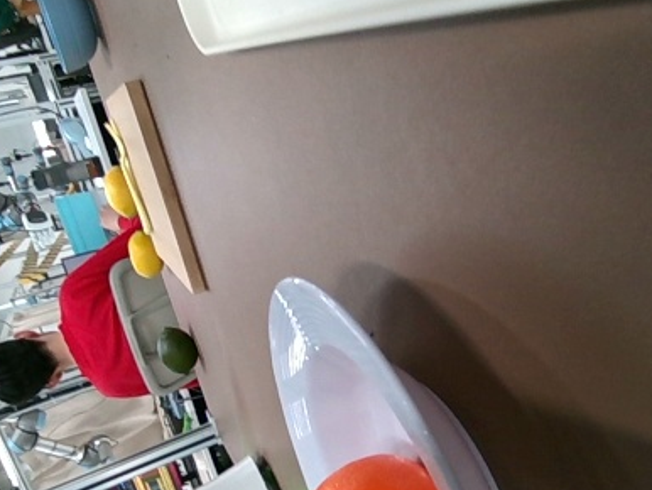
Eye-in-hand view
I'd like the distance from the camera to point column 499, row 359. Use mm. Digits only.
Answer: 197
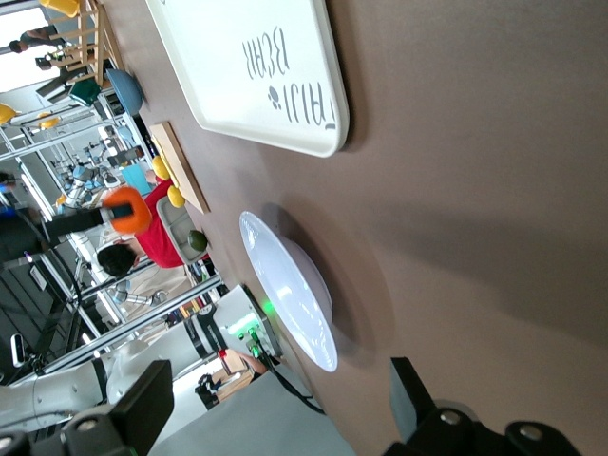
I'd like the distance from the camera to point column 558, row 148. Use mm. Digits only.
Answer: 129
